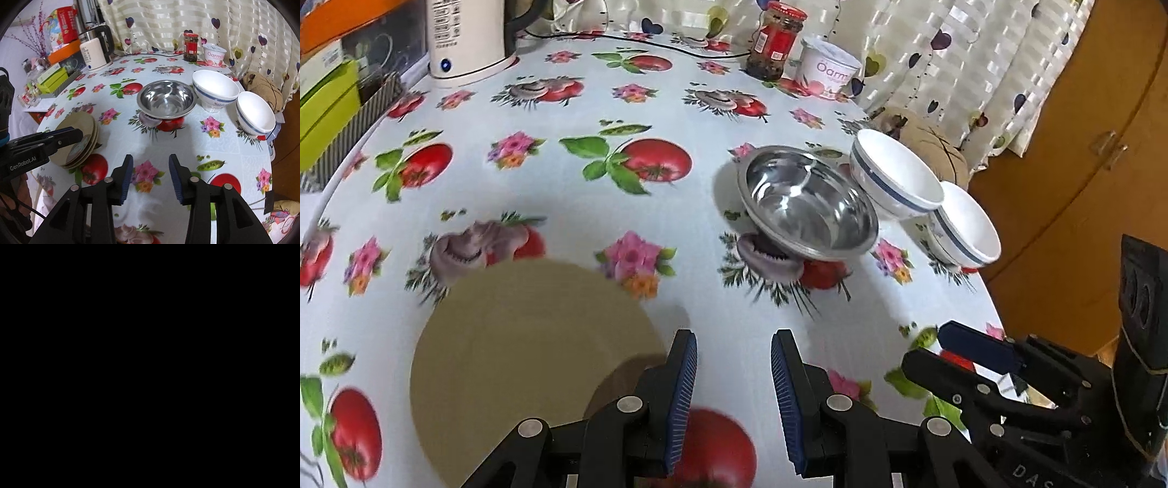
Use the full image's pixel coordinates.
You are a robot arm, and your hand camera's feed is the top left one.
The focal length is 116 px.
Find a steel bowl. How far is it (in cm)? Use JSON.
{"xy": [166, 100], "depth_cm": 28.0}
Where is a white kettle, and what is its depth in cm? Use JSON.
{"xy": [95, 54], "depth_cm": 43.9}
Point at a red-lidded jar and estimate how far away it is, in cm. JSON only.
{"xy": [190, 48], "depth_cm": 38.2}
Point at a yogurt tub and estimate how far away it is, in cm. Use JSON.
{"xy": [215, 55], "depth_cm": 35.4}
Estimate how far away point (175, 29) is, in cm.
42.1
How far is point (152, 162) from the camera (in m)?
0.194
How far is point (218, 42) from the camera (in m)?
0.405
